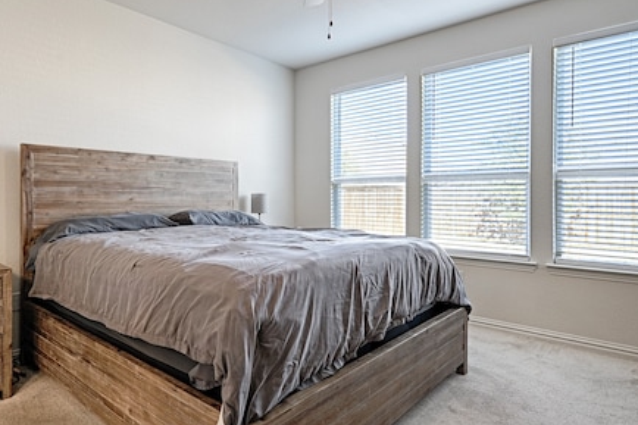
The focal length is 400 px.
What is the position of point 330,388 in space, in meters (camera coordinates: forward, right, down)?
(1.53, 0.03, 0.67)

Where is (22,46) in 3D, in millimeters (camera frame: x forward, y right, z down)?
(2592, -2117, -1188)

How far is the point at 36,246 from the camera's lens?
2.43 m

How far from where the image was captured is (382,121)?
14.8 ft

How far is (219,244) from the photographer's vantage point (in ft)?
6.76

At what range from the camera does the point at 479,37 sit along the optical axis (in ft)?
12.9

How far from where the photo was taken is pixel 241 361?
1.20 metres

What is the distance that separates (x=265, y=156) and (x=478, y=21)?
247 cm

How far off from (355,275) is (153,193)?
2331 mm

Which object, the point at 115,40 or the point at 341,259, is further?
the point at 115,40

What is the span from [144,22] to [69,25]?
2.28ft

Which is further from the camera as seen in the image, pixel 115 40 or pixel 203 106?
pixel 203 106

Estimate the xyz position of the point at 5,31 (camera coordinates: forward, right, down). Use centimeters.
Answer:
(250, -218, -126)

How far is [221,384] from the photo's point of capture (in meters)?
1.27

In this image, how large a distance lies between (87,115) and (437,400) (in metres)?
3.18

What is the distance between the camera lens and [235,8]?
3.38 metres

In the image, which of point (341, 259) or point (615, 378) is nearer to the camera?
point (341, 259)

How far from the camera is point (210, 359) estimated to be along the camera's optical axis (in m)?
1.26

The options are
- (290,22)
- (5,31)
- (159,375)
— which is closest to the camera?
(159,375)

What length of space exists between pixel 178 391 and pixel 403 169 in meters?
3.47

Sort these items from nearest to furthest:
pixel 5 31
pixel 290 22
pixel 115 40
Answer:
pixel 5 31
pixel 115 40
pixel 290 22

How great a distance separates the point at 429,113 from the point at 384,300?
110 inches

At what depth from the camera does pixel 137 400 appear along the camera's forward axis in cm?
158
